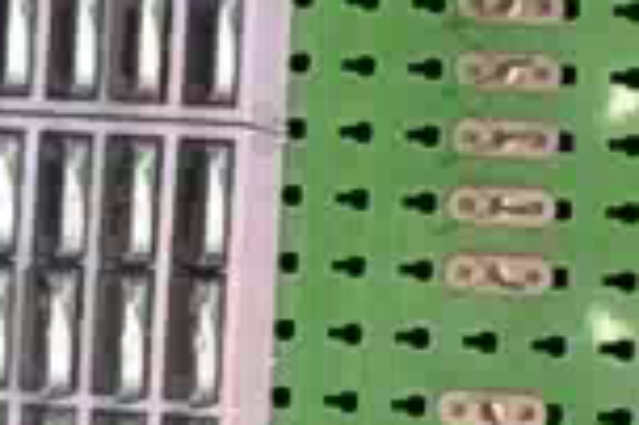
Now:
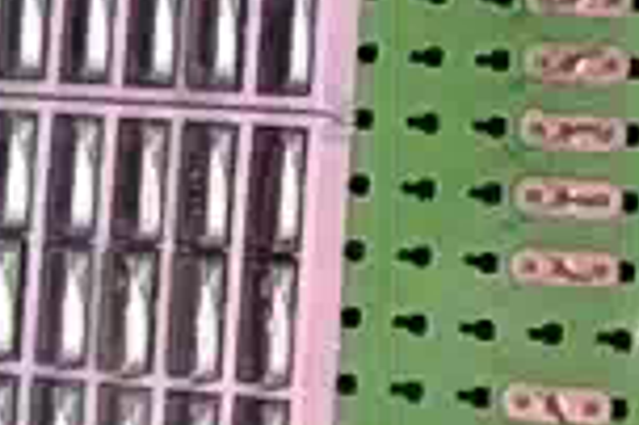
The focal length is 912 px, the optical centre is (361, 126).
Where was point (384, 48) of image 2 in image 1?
[316, 57]
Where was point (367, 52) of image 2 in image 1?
[299, 62]
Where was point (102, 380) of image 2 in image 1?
[26, 401]
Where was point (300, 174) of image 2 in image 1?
[227, 187]
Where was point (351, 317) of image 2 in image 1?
[285, 330]
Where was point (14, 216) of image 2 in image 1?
out of view
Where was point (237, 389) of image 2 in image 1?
[165, 407]
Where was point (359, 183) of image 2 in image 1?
[292, 194]
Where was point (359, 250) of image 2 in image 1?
[293, 261]
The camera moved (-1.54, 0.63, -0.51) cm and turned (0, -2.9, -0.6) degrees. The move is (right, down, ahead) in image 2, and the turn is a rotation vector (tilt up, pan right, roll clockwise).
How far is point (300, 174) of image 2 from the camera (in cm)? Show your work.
In image 1: (227, 187)
Lens distortion: small
With the camera's turn undone = (227, 187) rotated by (0, 2.9, 0.6) degrees = (273, 185)
Parallax in x = 273 − 300 = -27 px
Pixels from centre = 273 − 361 = -88 px
Depth = (focal length × move right − pixels from centre × move ahead) ÷ parallax = (912 × (-1.54) − (-88) × (-0.51)) ÷ (-27) = (-1404.48 − 44.88) ÷ (-27) = -1449.36 ÷ (-27) = 53.7 cm
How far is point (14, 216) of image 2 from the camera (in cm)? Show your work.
In image 1: out of view, so can't triangulate
Depth ≈ 55.2 cm
